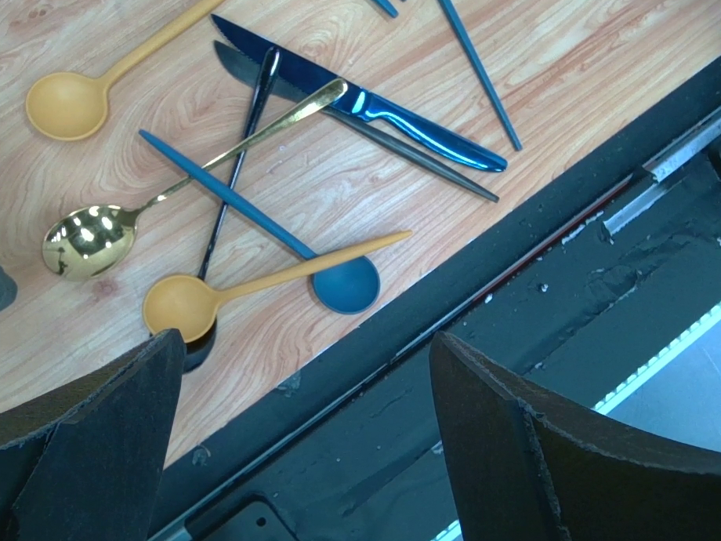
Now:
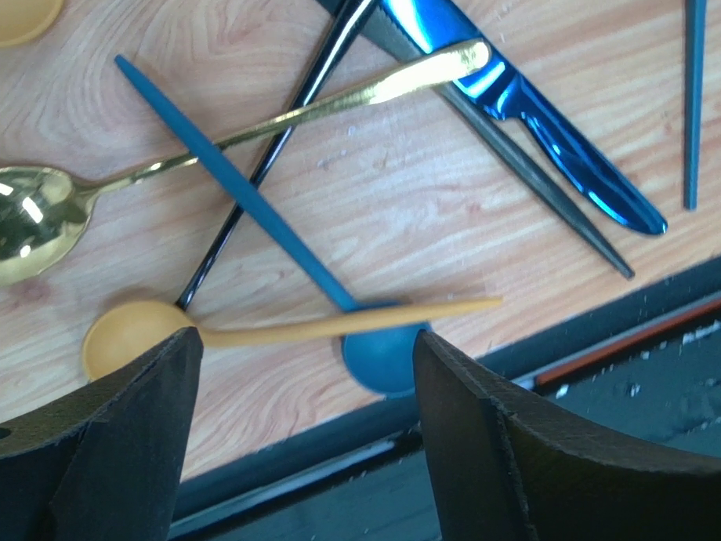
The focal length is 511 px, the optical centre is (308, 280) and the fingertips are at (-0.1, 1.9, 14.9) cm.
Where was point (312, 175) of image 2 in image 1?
[265, 179]
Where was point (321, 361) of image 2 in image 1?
[304, 305]
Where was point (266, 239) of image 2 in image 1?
[247, 224]
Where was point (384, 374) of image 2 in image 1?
[347, 297]
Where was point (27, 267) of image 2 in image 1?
[101, 271]
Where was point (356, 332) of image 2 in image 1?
[319, 270]
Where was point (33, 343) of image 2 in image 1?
[110, 325]
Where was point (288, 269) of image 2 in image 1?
[265, 242]
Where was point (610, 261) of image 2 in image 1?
[482, 195]
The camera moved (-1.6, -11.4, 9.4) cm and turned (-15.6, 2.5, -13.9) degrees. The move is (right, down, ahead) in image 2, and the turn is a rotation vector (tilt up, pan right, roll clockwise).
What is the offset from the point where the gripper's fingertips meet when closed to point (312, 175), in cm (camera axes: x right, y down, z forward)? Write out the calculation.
Same point in image 1: (265, 179)
Lens distortion: small
Corrected for the turn = (265, 179) rotated by (15.6, -2.5, 13.9) degrees = (283, 11)
Shift in y = 11 - 175 = -164 px
Pixels from centre = 11 - 280 = -269 px
Depth = (focal length * move down - pixels from centre * move ahead) / shift = (511 * (-11.4) - (-269) * 9.4) / (-164) = (-5825.4 - (-2528.6)) / (-164) = -3296.8 / (-164) = 20.1 cm
Right of the camera = (x - centre x) * depth / focal length = (312 - 308) * 20.1 / 511 = 0.2 cm
Down from the camera = (y - centre y) * depth / focal length = (175 - 280) * 20.1 / 511 = -4.1 cm
Offset = (right, down, depth) - fingertips = (0.2, -4.1, 20.1) - (-0.1, 1.9, 14.9) = (0.3, -6.0, 5.2) cm
Between the fingers? no
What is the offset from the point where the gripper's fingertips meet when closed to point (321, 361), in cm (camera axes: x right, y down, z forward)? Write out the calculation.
Same point in image 1: (304, 305)
Lens distortion: small
Corrected for the turn = (304, 305) rotated by (15.6, -2.5, 13.9) degrees = (293, 161)
Shift in y = 161 - 361 = -200 px
Pixels from centre = 161 - 280 = -119 px
Depth = (focal length * move down - pixels from centre * move ahead) / shift = (511 * (-11.4) - (-119) * 9.4) / (-200) = (-5825.4 - (-1118.6)) / (-200) = -4706.8 / (-200) = 23.5 cm
Right of the camera = (x - centre x) * depth / focal length = (321 - 308) * 23.5 / 511 = 0.6 cm
Down from the camera = (y - centre y) * depth / focal length = (361 - 280) * 23.5 / 511 = 3.7 cm
Offset = (right, down, depth) - fingertips = (0.6, 3.7, 23.5) - (-0.1, 1.9, 14.9) = (0.7, 1.8, 8.6) cm
Between the fingers? no
